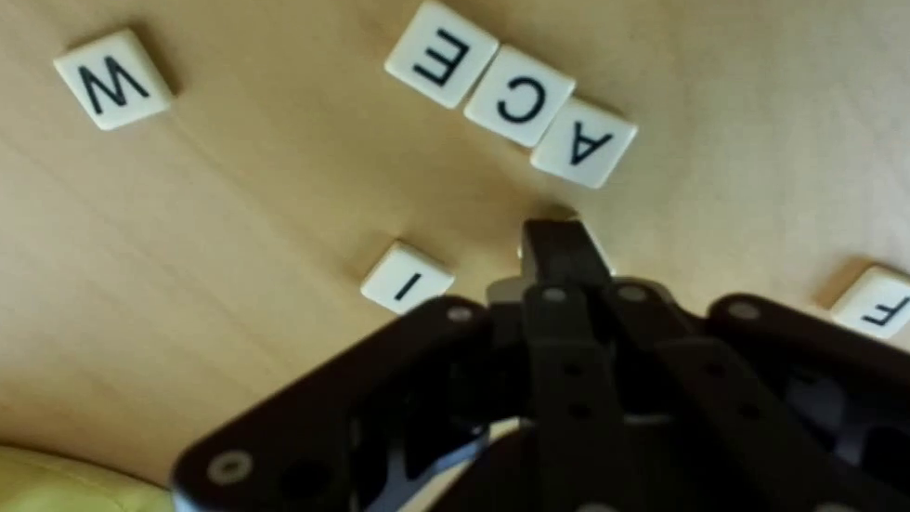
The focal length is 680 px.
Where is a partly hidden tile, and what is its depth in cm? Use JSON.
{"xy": [408, 278], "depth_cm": 17.7}
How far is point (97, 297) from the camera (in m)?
0.187
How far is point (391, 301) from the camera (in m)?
0.180
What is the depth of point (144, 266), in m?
0.181
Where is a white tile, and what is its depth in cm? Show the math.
Pixel: (110, 76)
Opposite edges: (90, 43), (137, 119)
Apparent span = sqrt((137 - 90)^2 + (119 - 43)^2) = 89 px
Real span ≈ 1.8 cm
Depth = focal length * real span / apparent span = 680 * 1.8 / 89 = 13.8 cm
